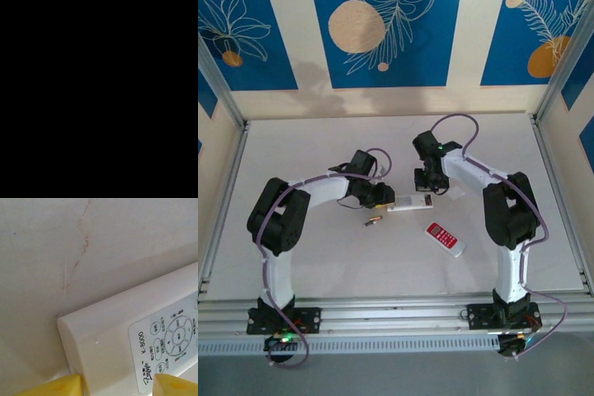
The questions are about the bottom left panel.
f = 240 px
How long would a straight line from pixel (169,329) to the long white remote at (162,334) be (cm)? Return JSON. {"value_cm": 0.5}
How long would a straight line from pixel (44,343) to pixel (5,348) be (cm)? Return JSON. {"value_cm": 1.4}
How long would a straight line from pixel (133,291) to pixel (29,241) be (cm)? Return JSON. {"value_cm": 4.5}
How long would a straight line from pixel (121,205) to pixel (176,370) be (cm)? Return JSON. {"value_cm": 8.3}
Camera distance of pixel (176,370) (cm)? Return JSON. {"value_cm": 11.6}
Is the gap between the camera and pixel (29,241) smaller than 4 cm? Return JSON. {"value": false}
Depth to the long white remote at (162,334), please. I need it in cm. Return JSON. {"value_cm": 10.5}
